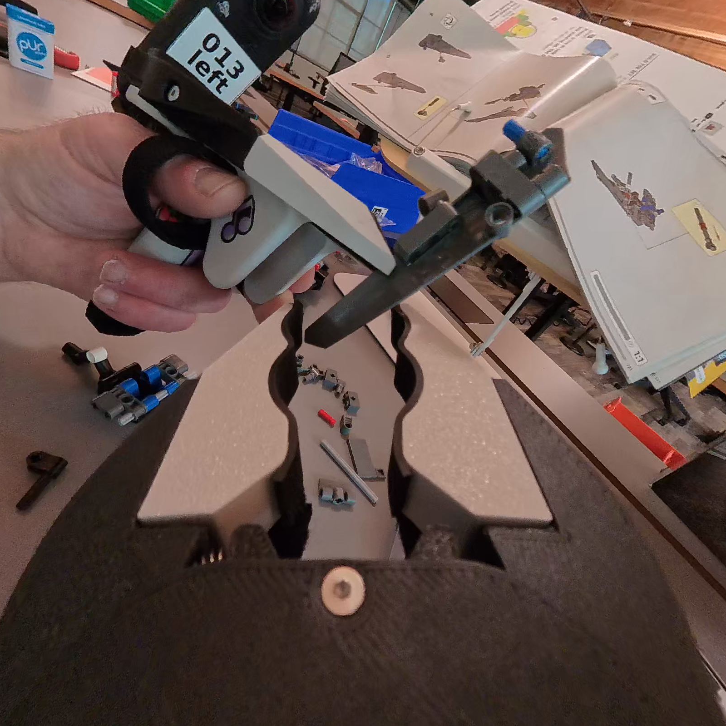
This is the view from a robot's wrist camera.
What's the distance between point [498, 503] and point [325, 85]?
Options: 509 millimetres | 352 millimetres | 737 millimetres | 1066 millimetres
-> 509 millimetres
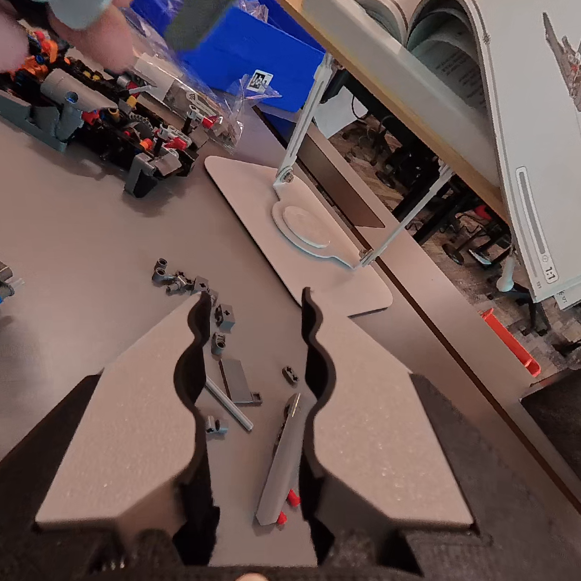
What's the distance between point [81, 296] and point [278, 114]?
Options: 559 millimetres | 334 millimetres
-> 559 millimetres
